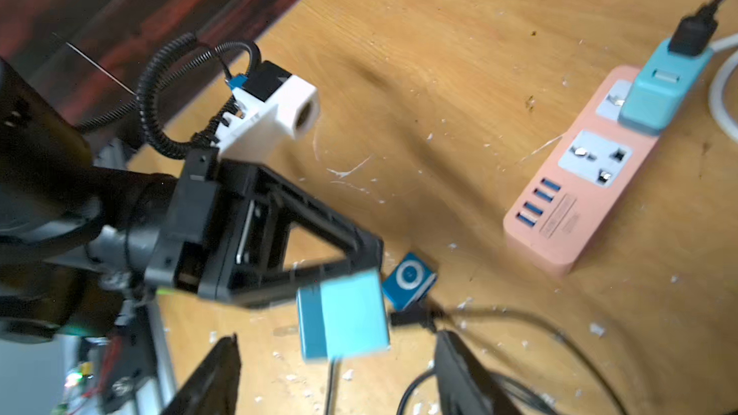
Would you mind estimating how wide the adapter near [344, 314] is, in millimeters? 40
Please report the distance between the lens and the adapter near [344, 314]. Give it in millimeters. 154
